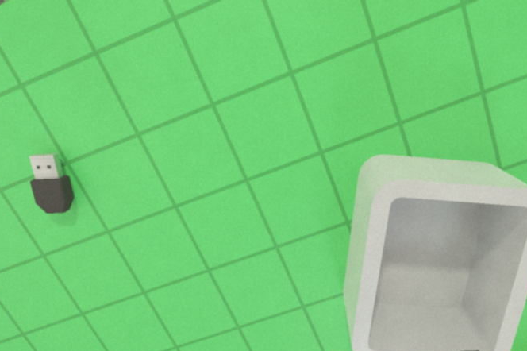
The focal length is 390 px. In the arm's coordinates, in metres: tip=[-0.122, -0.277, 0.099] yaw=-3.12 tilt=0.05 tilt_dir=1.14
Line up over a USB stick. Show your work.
USB stick: pixel (51, 184)
Going straight down, the gripper lands at: (301, 268)
Gap right in the image ~ -0.122 m
Gap up in the image ~ 0.056 m
Image right, in the arm's axes = (cos(yaw), sin(yaw)) = (cos(-3.12), sin(-3.12)) = (-1.000, -0.022)
Image up, in the arm's axes = (-sin(yaw), cos(yaw)) = (0.022, -1.000)
Move = gap right * image right + gap up * image up = -0.122 * (-1.000, -0.022) + 0.056 * (0.022, -1.000) = (0.123, -0.053) m
New position = tip + move = (-0.122, -0.277) + (0.123, -0.053) = (0.001, -0.330) m
Distance to move = sqrt(0.123**2 + (-0.053)**2) = 0.134 m
Already lined up (within 0.02 m)? 0.134 >= 0.02, so no
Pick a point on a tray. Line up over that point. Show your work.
Tray: pixel (440, 260)
Going straight down, the gripper lands at: (301, 268)
Gap right in the image ~ 0.074 m
Gap up in the image ~ 0.005 m
Image right, in the arm's axes = (cos(yaw), sin(yaw)) = (cos(-3.12), sin(-3.12)) = (-1.000, -0.022)
Image up, in the arm's axes = (-sin(yaw), cos(yaw)) = (0.022, -1.000)
Move = gap right * image right + gap up * image up = 0.074 * (-1.000, -0.022) + 0.005 * (0.022, -1.000) = (-0.074, -0.007) m
New position = tip + move = (-0.122, -0.277) + (-0.074, -0.007) = (-0.196, -0.284) m
Distance to move = sqrt((-0.074)**2 + (-0.007)**2) = 0.074 m
Already lined up (within 0.02 m)? 0.074 >= 0.02, so no
